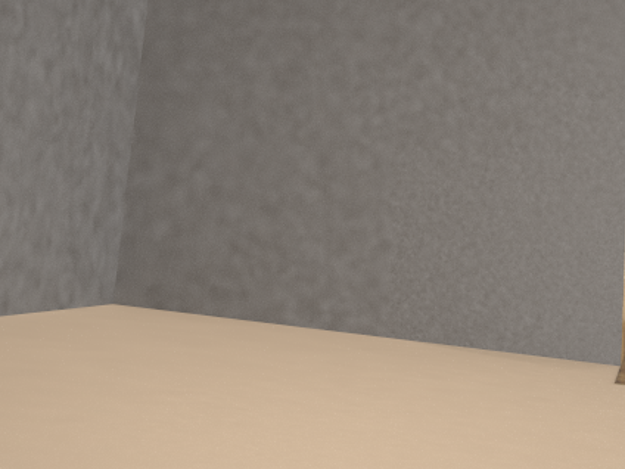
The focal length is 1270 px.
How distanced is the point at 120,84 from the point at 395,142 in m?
1.33

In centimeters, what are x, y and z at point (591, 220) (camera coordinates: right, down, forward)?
(121, -7, 569)

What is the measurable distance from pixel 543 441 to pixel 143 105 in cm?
330

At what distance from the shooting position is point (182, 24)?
6.19m

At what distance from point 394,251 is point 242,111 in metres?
0.97

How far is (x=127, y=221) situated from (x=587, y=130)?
221 centimetres

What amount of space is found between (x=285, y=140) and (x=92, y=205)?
0.94 m

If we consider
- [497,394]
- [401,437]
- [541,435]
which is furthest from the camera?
[497,394]

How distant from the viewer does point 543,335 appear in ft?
18.8

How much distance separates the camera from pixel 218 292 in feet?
20.1

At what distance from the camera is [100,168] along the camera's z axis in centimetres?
595

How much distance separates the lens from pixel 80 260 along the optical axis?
5857mm

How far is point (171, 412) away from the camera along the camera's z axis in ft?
11.0

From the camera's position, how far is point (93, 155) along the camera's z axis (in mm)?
5854

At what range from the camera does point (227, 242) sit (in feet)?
20.1

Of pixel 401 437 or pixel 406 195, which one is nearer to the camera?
pixel 401 437

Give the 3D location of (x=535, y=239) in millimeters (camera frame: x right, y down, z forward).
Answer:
(975, 10, 5754)

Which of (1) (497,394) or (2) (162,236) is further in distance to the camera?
(2) (162,236)

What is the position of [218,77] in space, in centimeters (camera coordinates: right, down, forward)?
(-45, -75, 614)

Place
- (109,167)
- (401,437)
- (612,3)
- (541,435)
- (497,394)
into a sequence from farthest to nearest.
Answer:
(109,167) → (612,3) → (497,394) → (541,435) → (401,437)

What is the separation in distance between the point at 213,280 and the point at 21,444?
133 inches

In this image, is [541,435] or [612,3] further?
[612,3]

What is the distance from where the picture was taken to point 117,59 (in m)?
5.97
